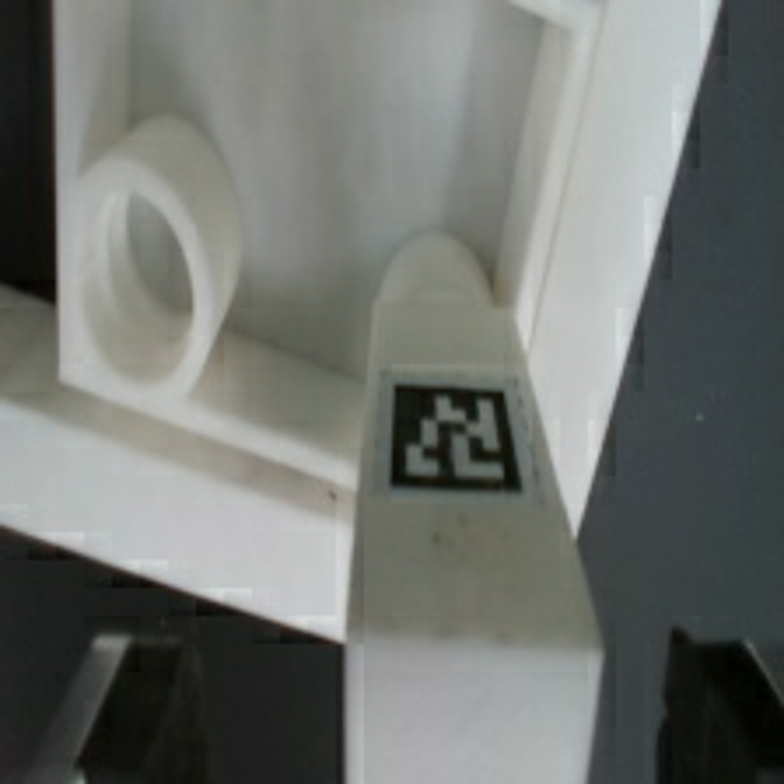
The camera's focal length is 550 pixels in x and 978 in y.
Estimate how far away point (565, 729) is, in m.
0.072
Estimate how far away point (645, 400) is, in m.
0.160
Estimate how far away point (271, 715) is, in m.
0.190
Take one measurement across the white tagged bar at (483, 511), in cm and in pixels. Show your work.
Real size ≈ 3.2 cm
Opposite edges: (358, 511), (565, 511)
Apparent size = 565 − 358 = 207 px
